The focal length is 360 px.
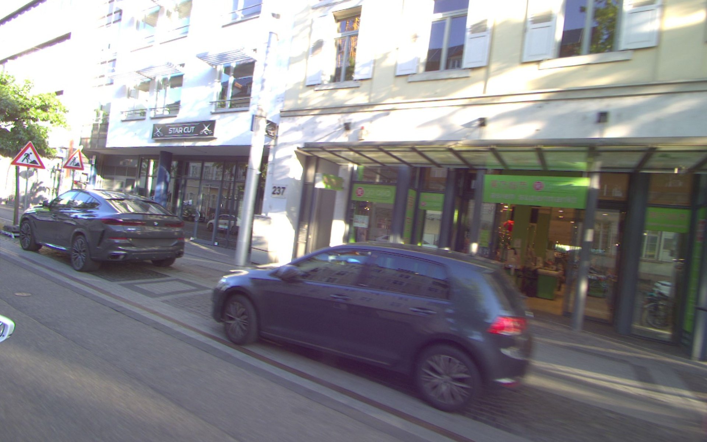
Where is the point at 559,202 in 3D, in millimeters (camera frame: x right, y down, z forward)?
(4220, -563, 7490)

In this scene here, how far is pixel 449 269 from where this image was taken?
3.72 metres

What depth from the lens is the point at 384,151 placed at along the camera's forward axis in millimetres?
7544

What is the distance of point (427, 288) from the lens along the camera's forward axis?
3642 millimetres

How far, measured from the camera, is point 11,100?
1146 cm

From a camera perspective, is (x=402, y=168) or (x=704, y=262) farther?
(x=402, y=168)

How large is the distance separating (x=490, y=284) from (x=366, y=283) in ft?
4.14

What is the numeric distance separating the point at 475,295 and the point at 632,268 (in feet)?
19.0

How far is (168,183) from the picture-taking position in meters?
16.1

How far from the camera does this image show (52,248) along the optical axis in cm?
829

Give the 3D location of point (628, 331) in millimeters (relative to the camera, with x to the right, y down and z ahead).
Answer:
(5470, 1934, 7265)

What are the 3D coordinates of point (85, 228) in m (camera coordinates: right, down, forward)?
(-5.51, -0.04, 7.43)

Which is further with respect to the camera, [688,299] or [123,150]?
[123,150]

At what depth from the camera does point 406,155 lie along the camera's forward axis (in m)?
9.02

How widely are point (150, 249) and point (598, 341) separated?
906 centimetres

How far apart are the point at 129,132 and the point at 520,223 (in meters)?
16.6

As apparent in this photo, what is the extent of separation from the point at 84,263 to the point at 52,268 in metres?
0.82

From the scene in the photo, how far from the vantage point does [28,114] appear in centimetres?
1180

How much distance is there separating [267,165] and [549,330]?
8.70 metres

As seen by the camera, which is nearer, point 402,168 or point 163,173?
point 402,168

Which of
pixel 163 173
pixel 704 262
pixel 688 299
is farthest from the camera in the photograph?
pixel 163 173

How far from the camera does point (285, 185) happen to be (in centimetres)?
1099

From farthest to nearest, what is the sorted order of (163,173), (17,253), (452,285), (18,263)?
1. (163,173)
2. (17,253)
3. (18,263)
4. (452,285)
